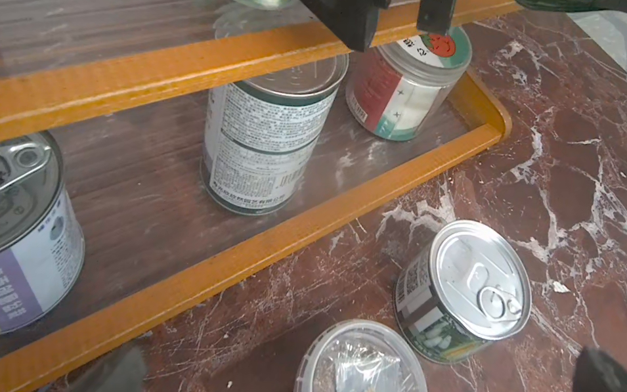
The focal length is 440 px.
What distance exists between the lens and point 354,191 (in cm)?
34.8

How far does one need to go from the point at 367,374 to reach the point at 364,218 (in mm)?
138

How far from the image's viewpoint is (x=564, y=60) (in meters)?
0.569

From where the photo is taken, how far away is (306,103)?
0.231 meters

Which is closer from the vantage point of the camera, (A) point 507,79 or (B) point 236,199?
(B) point 236,199

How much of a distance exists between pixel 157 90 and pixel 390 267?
0.757 ft

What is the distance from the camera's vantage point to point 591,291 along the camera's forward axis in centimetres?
39.4

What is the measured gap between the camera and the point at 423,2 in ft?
0.512

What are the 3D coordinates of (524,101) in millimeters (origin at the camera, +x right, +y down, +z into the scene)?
(255, -107, 500)

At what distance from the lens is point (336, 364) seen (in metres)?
0.246

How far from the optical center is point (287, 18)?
22.2cm

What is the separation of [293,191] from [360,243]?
7.0 centimetres

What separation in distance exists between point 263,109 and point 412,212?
0.640 ft

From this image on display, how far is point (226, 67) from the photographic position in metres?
0.189

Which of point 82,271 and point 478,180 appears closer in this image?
point 82,271

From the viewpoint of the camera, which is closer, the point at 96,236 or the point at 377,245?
the point at 96,236

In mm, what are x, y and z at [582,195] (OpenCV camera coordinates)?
(286, -1, 450)

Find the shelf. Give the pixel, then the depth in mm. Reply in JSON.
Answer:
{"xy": [108, 88], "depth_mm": 171}
